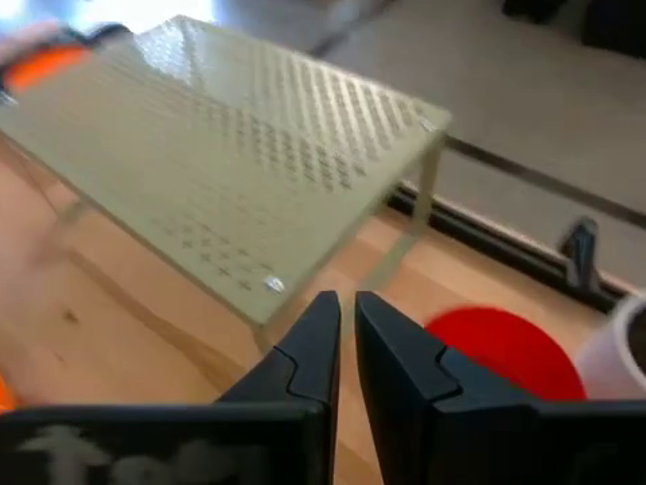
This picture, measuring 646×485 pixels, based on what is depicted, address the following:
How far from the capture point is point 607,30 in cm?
219.3

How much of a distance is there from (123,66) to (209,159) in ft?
0.539

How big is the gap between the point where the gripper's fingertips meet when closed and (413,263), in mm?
321

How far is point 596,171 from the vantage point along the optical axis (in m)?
1.721

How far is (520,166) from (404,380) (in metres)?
1.875

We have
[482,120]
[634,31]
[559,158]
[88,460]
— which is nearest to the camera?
[88,460]

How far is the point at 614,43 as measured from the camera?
2211 mm

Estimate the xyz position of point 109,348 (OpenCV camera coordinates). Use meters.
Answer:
(-0.182, 0.090, 0.369)

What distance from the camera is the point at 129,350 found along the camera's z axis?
0.368 meters

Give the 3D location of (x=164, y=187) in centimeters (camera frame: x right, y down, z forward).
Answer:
(-10.7, -3.7, 29.4)

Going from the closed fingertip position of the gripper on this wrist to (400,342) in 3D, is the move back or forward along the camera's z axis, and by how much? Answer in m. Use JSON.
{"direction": "back", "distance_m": 0.032}

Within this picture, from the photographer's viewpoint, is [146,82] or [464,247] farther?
[464,247]

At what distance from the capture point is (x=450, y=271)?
0.414 m

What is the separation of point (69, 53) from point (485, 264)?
0.648 m

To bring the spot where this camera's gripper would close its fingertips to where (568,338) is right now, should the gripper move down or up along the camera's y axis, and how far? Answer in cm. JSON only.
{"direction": "down", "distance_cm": 6.3}

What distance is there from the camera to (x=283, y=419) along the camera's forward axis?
0.115 feet

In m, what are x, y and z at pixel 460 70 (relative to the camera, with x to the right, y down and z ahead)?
(0.686, -0.856, 2.187)

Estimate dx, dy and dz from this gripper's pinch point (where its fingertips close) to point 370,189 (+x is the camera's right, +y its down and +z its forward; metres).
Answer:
(0.023, -0.053, 0.178)

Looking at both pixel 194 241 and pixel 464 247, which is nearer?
pixel 194 241

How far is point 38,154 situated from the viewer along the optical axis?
31.9 cm

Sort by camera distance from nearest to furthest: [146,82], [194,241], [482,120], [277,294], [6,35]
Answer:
[277,294] → [194,241] → [146,82] → [6,35] → [482,120]

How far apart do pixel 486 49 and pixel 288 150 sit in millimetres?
2375

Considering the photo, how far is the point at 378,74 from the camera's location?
219.0 cm

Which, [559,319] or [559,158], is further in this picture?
[559,158]

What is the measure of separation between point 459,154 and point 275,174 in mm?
1639

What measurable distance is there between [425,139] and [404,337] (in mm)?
263

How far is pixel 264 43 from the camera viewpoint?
408 mm
